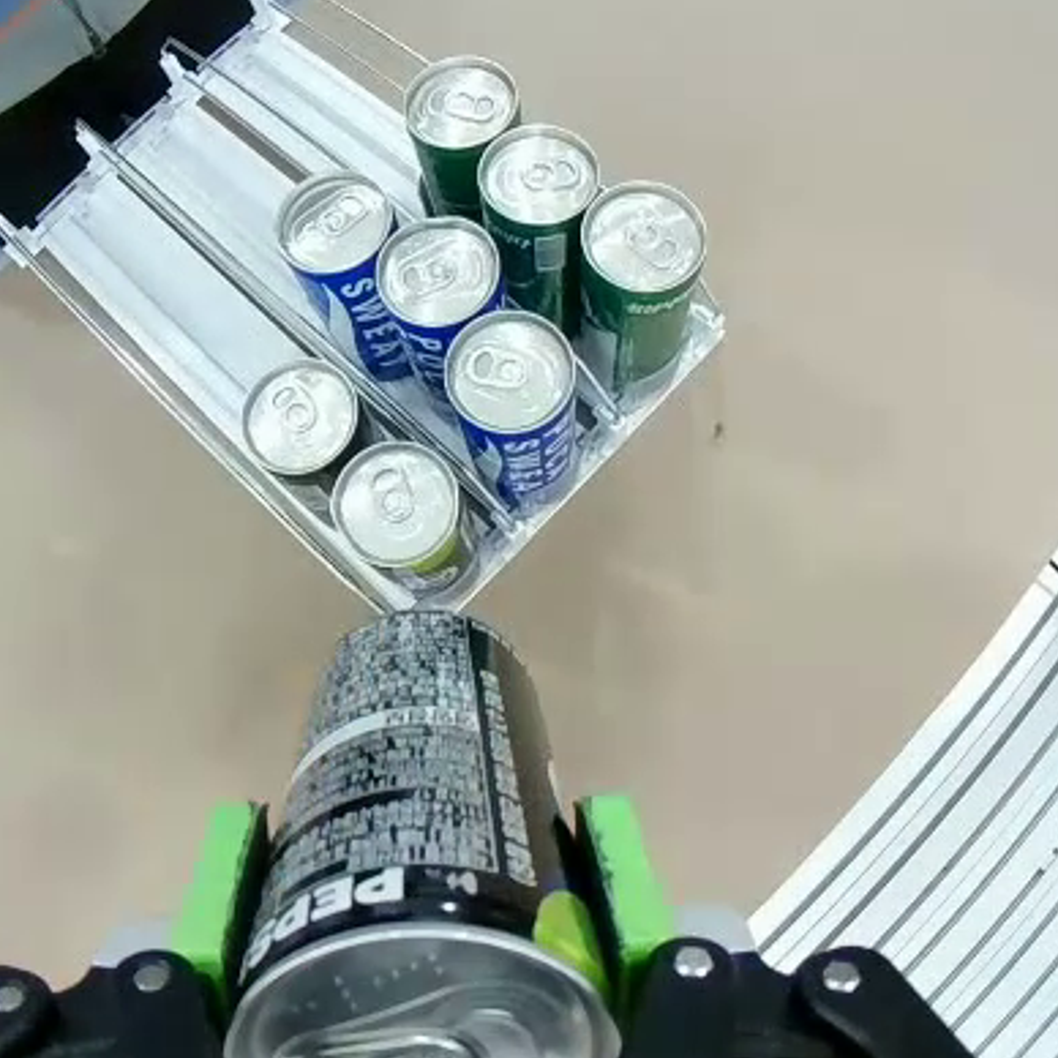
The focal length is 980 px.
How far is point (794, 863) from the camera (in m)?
0.458
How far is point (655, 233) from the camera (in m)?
0.383
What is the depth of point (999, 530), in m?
0.474
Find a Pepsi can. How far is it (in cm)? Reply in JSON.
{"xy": [437, 274], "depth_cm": 39.2}
